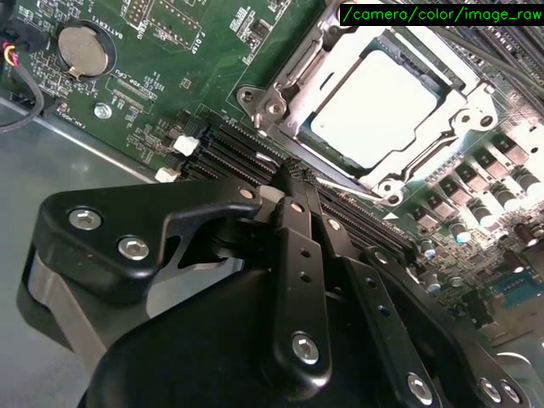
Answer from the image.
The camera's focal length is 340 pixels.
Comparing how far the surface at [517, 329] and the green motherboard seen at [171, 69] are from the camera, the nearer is the green motherboard seen at [171, 69].
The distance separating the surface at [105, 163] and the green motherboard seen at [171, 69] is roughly six centimetres.
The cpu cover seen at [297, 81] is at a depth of fourteen centimetres.
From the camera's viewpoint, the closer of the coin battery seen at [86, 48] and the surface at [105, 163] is the coin battery seen at [86, 48].
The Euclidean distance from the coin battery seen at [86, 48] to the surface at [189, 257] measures ten centimetres.
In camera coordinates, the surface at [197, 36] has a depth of fourteen centimetres.
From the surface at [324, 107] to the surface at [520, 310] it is eighteen centimetres.
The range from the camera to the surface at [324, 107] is fifteen centimetres.
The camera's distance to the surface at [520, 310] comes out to twenty-one centimetres.
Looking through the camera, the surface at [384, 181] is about seventeen centimetres away.
